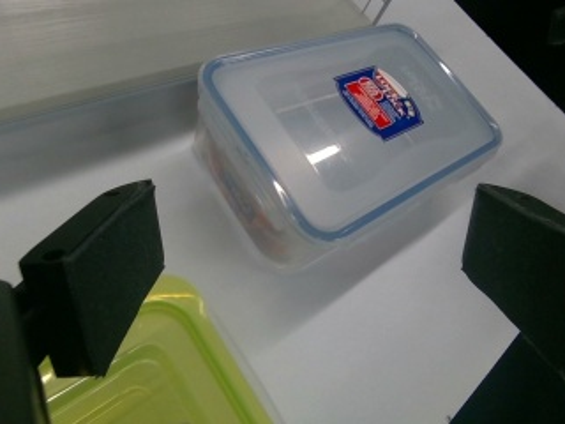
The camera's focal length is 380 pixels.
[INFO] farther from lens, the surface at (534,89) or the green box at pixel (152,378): surface at (534,89)
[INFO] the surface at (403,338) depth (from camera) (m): 0.248
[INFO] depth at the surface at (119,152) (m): 0.240
